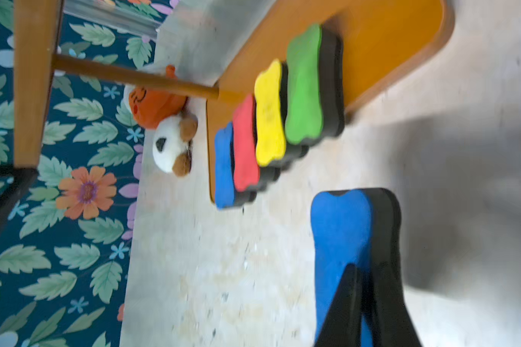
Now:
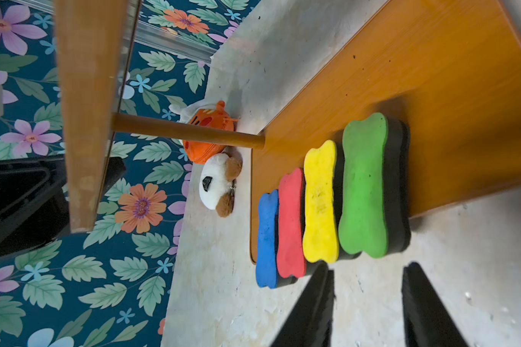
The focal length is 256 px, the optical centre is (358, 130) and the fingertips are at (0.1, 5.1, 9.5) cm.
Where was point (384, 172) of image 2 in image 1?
[319, 67]
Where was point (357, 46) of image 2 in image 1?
out of view
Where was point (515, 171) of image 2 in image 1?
[415, 49]
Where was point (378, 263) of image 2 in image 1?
[324, 162]
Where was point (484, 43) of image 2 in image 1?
out of view
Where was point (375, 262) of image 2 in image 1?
[321, 162]
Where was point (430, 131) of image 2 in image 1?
[358, 37]
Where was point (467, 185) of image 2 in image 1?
[384, 69]
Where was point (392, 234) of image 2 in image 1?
[326, 113]
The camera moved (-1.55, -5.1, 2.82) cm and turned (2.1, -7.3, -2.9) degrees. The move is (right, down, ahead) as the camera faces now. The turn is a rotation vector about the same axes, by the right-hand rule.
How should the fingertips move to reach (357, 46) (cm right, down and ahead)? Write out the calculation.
In image 1: out of view, so can't triangulate
Depth by eye ~ 20.3 cm
Right of the camera ~ -0.1 cm
Down from the camera ~ -6.3 cm
Offset = (right, down, depth) - fingertips = (-0.1, -6.3, 20.3) - (0.1, 5.1, 9.5) = (-0.2, -11.4, 10.8) cm
Is that point where the fingertips would close? no
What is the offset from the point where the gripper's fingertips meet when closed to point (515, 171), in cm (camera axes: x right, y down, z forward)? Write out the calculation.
In image 1: (415, 49)
Lens distortion: small, but non-square pixels can throw off triangulation
Depth by eye ~ 10.9 cm
Right of the camera = (x - centre x) * depth / focal length = (515 - 358) * 10.9 / 256 = 6.7 cm
Down from the camera = (y - centre y) * depth / focal length = (171 - 130) * 10.9 / 256 = 1.7 cm
Offset = (right, down, depth) - fingertips = (6.7, 1.7, 10.9) - (0.1, 5.1, 9.5) = (6.6, -3.4, 1.4) cm
Is that point where the fingertips would close? no
